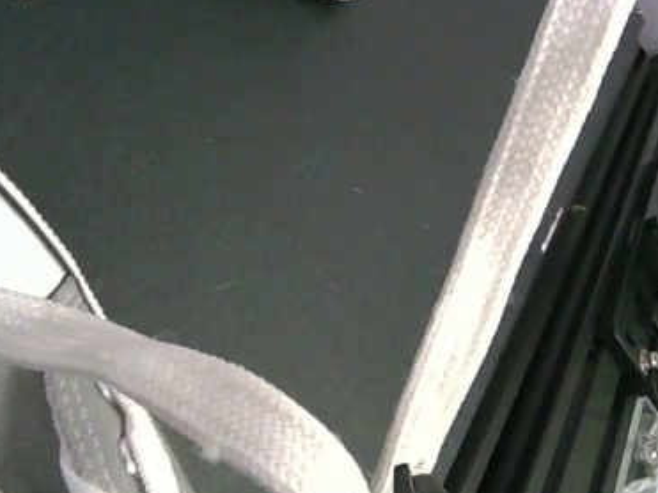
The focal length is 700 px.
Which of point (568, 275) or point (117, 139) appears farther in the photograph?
point (568, 275)

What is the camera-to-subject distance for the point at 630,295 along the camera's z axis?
394 millimetres

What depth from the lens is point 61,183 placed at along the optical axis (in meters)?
0.207

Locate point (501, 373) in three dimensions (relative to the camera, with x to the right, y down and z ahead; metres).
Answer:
(0.080, 0.059, 0.320)

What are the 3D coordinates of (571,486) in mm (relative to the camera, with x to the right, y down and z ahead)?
(113, 112, 315)

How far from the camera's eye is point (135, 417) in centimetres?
14.7

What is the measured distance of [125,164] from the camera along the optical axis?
22.3 centimetres

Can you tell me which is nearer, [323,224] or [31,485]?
[31,485]

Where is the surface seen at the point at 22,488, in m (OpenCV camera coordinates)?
(-0.057, 0.045, 0.129)

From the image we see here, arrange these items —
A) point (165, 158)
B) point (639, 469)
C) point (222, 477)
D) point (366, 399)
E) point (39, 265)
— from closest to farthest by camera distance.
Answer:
point (39, 265), point (222, 477), point (165, 158), point (366, 399), point (639, 469)

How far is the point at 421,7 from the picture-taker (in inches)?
14.47

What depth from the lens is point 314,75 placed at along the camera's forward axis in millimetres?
295

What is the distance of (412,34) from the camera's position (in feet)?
1.163

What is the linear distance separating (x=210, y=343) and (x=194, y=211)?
4.4cm

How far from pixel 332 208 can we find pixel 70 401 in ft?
0.514

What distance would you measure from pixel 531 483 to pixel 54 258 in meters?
0.226

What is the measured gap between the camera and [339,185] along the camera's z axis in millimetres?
284

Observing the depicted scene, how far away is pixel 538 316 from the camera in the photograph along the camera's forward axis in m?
0.351

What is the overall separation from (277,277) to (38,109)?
93 millimetres

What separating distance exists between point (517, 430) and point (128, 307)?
0.190 metres

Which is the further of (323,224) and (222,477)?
(323,224)

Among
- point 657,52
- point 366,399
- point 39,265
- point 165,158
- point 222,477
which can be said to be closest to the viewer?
point 39,265

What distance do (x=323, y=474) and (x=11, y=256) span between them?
0.101 meters
